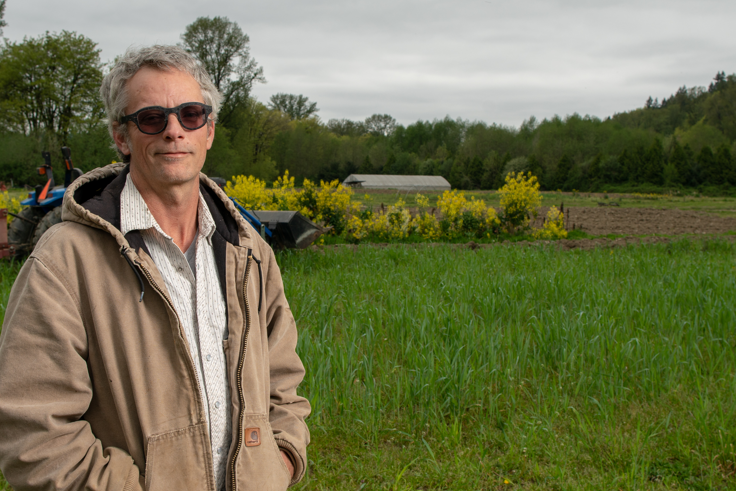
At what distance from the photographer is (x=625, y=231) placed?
15946 millimetres

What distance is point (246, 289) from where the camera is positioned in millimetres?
1551

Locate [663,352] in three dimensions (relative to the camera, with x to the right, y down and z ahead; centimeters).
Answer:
(212, 77, 405)

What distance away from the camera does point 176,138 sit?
4.95 ft

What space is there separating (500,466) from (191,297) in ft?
7.55

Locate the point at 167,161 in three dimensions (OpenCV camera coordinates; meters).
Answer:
(-0.56, -0.23, 1.51)

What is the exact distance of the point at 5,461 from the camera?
3.95 ft

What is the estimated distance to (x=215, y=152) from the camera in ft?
122

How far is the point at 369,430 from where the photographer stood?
3325 mm

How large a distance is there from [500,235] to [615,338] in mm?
8953

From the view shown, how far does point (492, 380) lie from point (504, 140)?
71828mm

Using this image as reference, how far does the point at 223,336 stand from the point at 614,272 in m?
6.73

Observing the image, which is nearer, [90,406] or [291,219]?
[90,406]

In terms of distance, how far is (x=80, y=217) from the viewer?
1.33 meters

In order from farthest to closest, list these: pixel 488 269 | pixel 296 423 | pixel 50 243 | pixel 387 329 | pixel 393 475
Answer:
pixel 488 269 > pixel 387 329 > pixel 393 475 > pixel 296 423 > pixel 50 243

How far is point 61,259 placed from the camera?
1259 millimetres

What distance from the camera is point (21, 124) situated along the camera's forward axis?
33425 millimetres

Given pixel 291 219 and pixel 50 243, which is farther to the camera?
pixel 291 219

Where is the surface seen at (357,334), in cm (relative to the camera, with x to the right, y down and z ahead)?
(-9, 71, 441)

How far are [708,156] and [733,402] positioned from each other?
168 feet

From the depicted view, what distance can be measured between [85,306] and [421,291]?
468 centimetres

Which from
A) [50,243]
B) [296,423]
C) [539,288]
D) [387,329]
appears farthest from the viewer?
[539,288]

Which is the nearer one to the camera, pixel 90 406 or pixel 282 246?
pixel 90 406
